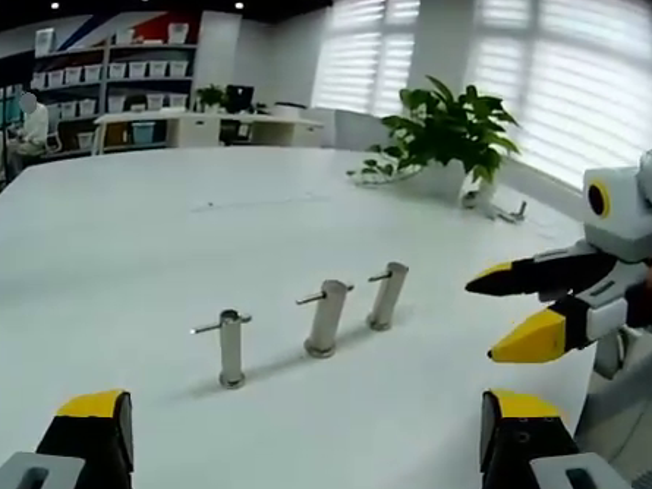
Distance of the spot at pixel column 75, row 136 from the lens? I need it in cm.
341.0 cm
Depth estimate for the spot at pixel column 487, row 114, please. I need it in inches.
29.7 in
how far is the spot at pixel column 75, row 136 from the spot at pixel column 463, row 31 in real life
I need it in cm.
526.0 cm
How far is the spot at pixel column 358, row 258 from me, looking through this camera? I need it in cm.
42.7 cm
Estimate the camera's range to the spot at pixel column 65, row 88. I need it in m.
3.020 m
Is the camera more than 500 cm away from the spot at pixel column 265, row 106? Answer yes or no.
No
